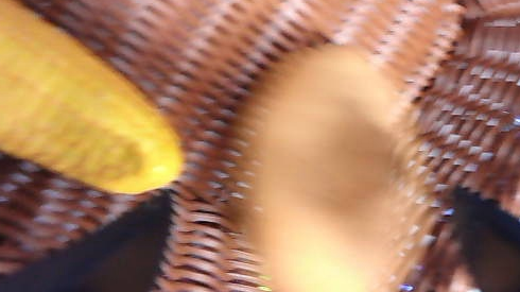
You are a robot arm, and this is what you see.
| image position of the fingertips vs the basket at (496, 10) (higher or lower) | lower |
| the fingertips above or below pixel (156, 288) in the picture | above |
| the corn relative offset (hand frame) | 8.3 centimetres to the left, then 1.9 centimetres up, then 3.6 centimetres forward |
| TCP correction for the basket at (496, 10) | 8.7 centimetres to the right, then 3.4 centimetres up |
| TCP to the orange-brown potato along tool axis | 5.9 centimetres |
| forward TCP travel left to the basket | 11.8 centimetres |
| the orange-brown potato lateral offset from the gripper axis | 0.8 centimetres to the right |
